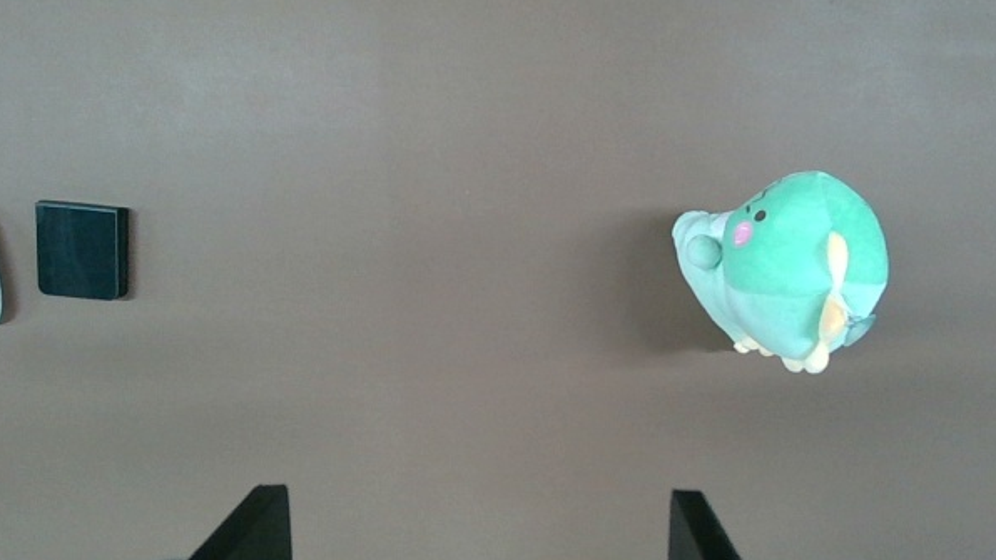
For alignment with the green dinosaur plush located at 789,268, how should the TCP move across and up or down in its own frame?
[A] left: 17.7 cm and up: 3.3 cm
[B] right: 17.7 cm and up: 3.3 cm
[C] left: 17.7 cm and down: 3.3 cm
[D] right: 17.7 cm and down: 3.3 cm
[B] right: 17.7 cm and up: 3.3 cm
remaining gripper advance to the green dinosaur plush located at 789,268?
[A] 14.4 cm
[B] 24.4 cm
[B] 24.4 cm
